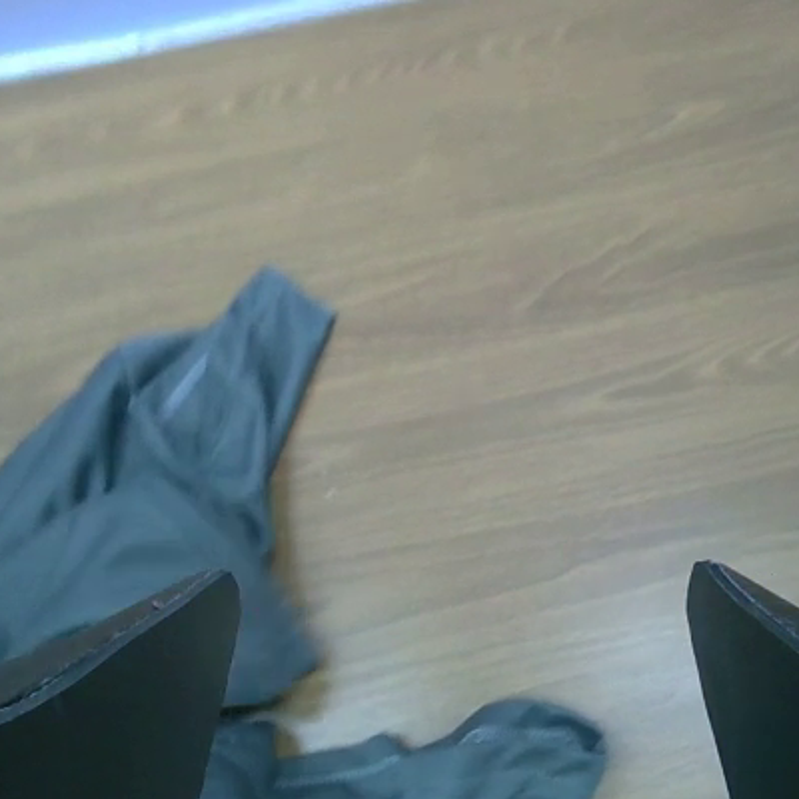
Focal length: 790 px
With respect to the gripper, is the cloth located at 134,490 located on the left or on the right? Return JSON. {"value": "left"}
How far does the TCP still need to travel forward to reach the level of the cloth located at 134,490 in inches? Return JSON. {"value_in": 6.0}
